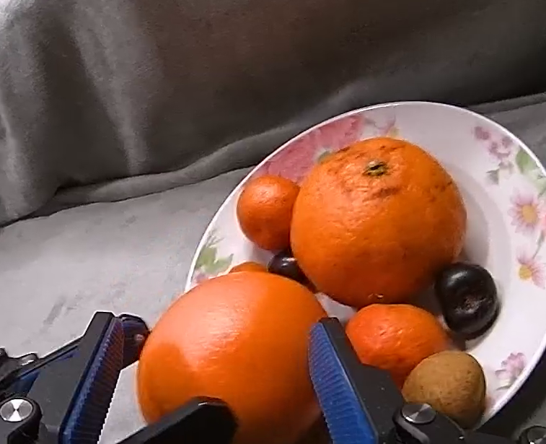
Tell me how far into the scene the point at (58, 35) sits, measured from the camera. I need it in cm. Roughly is fine.
Roughly 25 cm.
What's the camera's distance to the point at (236, 377), in cm? Roughly is fine.
About 12 cm.
Estimate the distance from the camera to the point at (527, 294). I need it in cm. Roughly is fine.
Around 14 cm.
Between the point at (58, 35) and the point at (527, 294), what's the distance, in cm? Roughly is fine.
Roughly 30 cm.
Which object, the point at (299, 272) or the point at (415, 368), has more distance to the camera?
The more distant is the point at (299, 272).
Say the depth of the point at (240, 211). I need it in cm. Roughly is fine.
Close to 22 cm.
